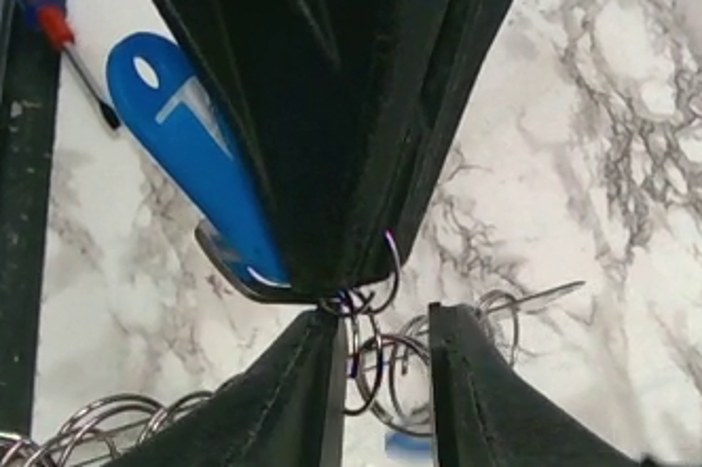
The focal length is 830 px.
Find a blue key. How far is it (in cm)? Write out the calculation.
Location: (185, 140)
Edge pixels: (123, 41), (282, 288)
Size in pixels = √((282 − 123)² + (288 − 41)²) = 294 px
Real size ≈ 4.5 cm
Distance from the camera = focal length × real size / size in pixels = 830 × 4.5 / 294 = 12.7 cm
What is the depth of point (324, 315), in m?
0.137
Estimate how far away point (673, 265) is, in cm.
43.5
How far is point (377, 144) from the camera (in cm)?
11.8
